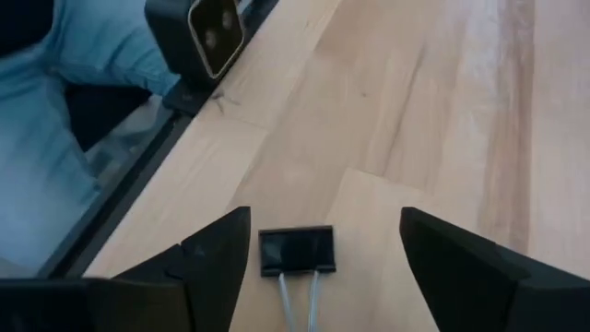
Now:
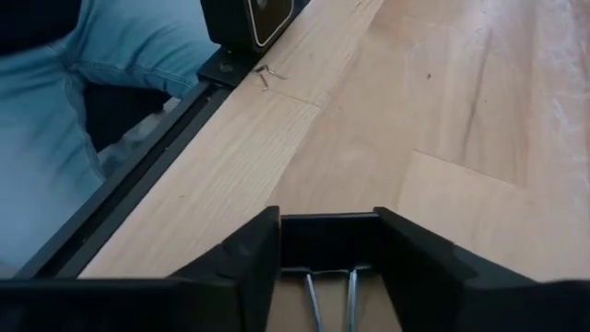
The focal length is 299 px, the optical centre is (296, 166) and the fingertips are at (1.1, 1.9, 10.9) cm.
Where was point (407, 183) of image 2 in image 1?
[339, 195]
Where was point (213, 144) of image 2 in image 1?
[182, 168]
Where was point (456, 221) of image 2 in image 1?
[377, 226]
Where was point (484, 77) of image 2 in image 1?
[412, 93]
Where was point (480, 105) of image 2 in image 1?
[405, 120]
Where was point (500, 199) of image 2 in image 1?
[411, 204]
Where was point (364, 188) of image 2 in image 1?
[304, 202]
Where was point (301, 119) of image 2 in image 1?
[252, 142]
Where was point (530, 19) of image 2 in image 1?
[459, 34]
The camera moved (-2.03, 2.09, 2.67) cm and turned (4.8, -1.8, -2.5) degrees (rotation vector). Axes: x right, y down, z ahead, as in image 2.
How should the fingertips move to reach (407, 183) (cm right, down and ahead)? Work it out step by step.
In image 1: (339, 195)
Lens distortion: small
With the camera's turn undone = (339, 195) rotated by (-4.8, 1.8, 2.5) degrees = (347, 223)
Parallax in x = 347 - 407 = -60 px
Pixels from centre = 347 - 296 = 51 px
Depth = (focal length × move right - pixels from centre × move ahead) / parallax = (299 × (-2.03) - 51 × 2.67) / (-60) = (-606.97 - 136.17) / (-60) = -743.14 / (-60) = 12.4 cm
Right of the camera = (x - centre x) × depth / focal length = (407 - 296) × 12.4 / 299 = 4.6 cm
Down from the camera = (y - centre y) × depth / focal length = (183 - 166) × 12.4 / 299 = 0.7 cm
From the fingertips = (right, down, depth) - fingertips = (4.6, 0.7, 12.4) - (1.1, 1.9, 10.9) = (3.5, -1.2, 1.5) cm
Would closing now pinch that exact spot? no
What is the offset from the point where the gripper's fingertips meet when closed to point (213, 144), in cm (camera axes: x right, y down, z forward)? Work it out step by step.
In image 1: (182, 168)
Lens distortion: small
With the camera's turn undone = (182, 168) rotated by (-4.8, 1.8, 2.5) degrees = (192, 188)
Parallax in y = 188 - 144 = 44 px
Pixels from centre = 188 - 166 = 22 px
Depth = (focal length × move down - pixels from centre × move ahead) / parallax = (299 × 2.09 - 22 × 2.67) / 44 = (624.91 - 58.74) / 44 = 566.17 / 44 = 12.9 cm
Right of the camera = (x - centre x) × depth / focal length = (213 - 296) × 12.9 / 299 = -3.6 cm
Down from the camera = (y - centre y) × depth / focal length = (144 - 166) × 12.9 / 299 = -0.9 cm
From the fingertips = (right, down, depth) - fingertips = (-3.6, -0.9, 12.9) - (1.1, 1.9, 10.9) = (-4.7, -2.8, 2.0) cm
Would closing now pinch that exact spot? no
